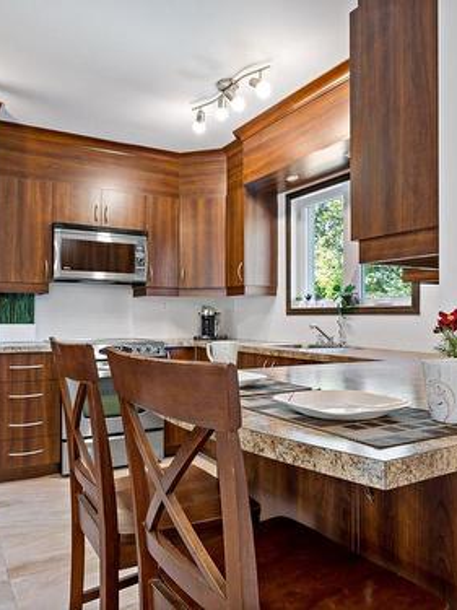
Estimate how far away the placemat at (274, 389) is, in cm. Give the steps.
Opposite edges: (241, 396), (304, 386)
Physical size ≈ 17.4 cm
Size in the image = √((304 - 241)² + (396 - 386)²) = 64 px
Focal length ≈ 470 px
Distance from the camera = focal length · physical size / size in the image = 470 · 17.4 / 64 = 127.8 cm
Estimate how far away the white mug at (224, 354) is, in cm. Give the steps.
Opposite edges: (205, 352), (238, 352)
Physical size ≈ 8.2 cm
Size in the image = 238 - 205 = 33 px
Distance from the camera = focal length · physical size / size in the image = 470 · 8.2 / 33 = 116.8 cm
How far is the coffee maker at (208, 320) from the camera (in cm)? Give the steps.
Opposite edges: (209, 305), (208, 339)
Physical size ≈ 31.1 cm
Size in the image = √((209 - 208)² + (339 - 305)²) = 34 px
Distance from the camera = focal length · physical size / size in the image = 470 · 31.1 / 34 = 429.9 cm
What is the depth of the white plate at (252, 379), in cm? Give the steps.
Opposite edges: (237, 379), (266, 376)
Physical size ≈ 8.9 cm
Size in the image = √((266 - 237)² + (379 - 376)²) = 29 px
Distance from the camera = focal length · physical size / size in the image = 470 · 8.9 / 29 = 144.2 cm
